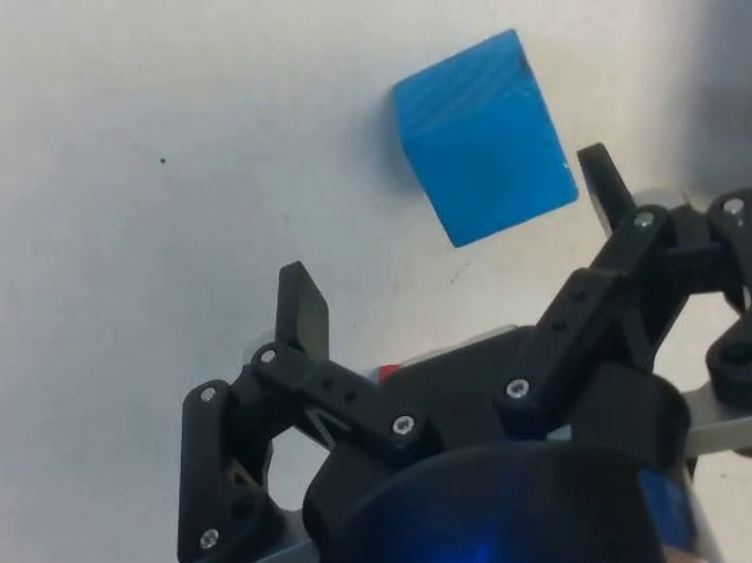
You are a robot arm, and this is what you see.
A gripper closing on the blue cube needs an opening of about 4.8 centimeters.
Taking its longest dimension, the blue cube measures about 6.7 centimeters.
